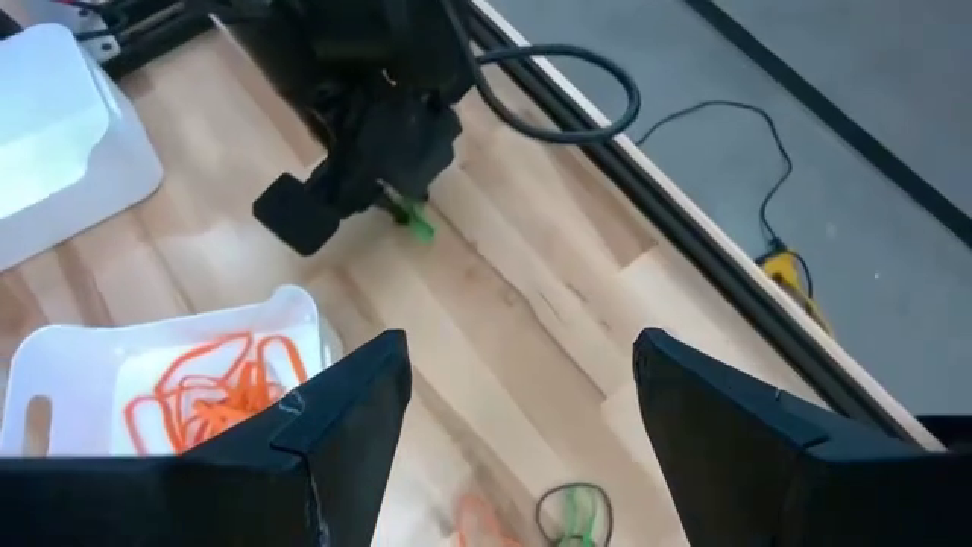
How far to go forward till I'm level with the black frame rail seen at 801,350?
Approximately 23.3 centimeters.

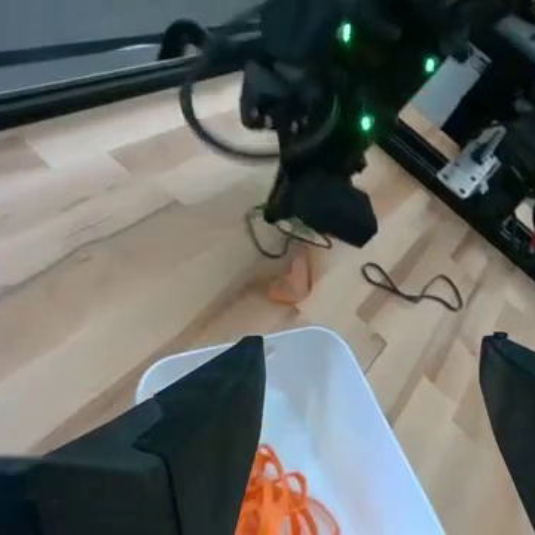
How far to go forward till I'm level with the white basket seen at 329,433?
Approximately 18.5 centimeters.

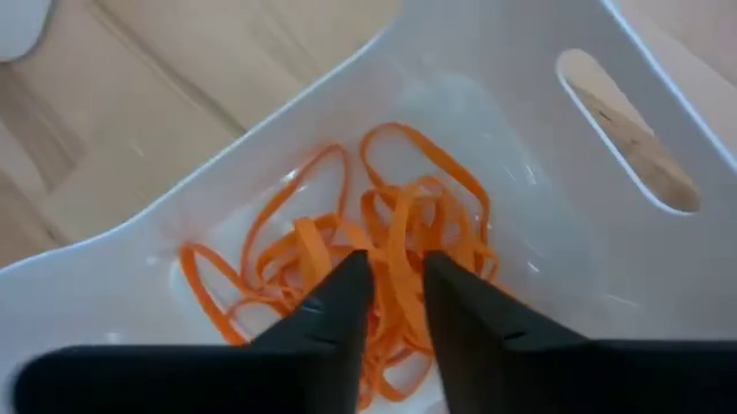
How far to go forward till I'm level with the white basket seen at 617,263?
Approximately 4.9 centimeters.

